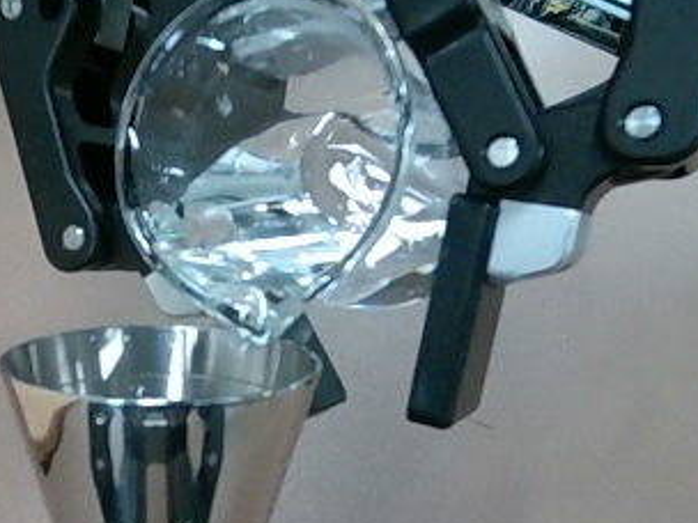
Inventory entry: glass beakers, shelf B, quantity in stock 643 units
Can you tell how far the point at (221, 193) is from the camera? Approximately 17.5cm.
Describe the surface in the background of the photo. It is a plain, pale pinkish-beige surface.
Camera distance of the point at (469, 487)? Approximately 36.2cm.
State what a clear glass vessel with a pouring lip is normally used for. It is normally used for holding and pouring liquids.
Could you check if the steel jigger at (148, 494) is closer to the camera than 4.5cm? No.
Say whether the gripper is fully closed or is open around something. Partly open, around a glass vessel
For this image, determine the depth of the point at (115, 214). Approximately 19.1cm.
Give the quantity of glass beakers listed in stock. 643 units
